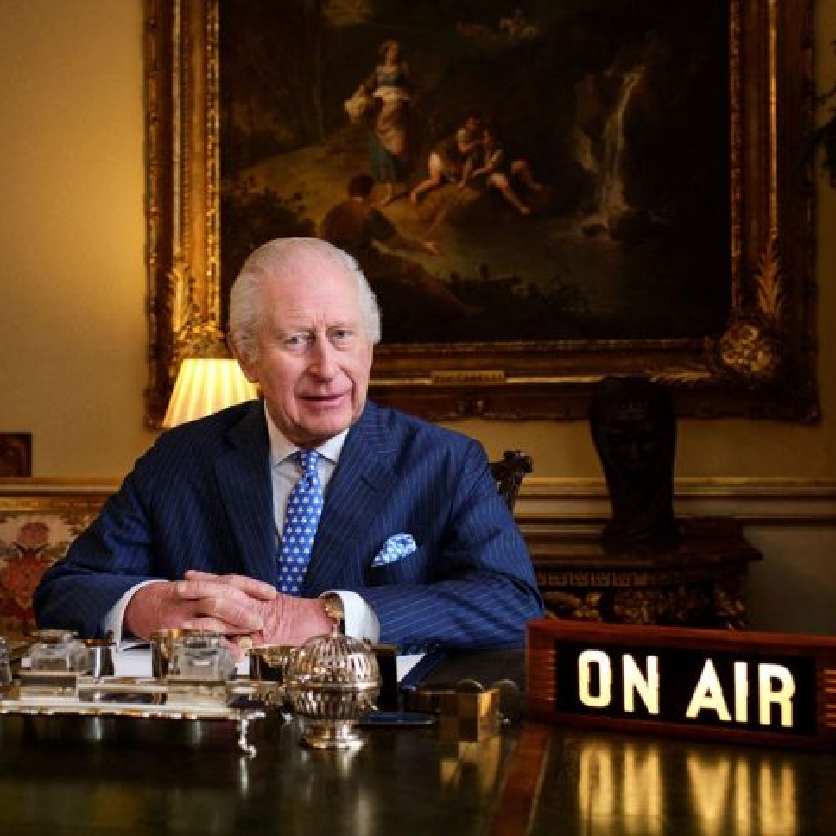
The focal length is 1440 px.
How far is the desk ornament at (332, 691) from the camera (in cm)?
178.2
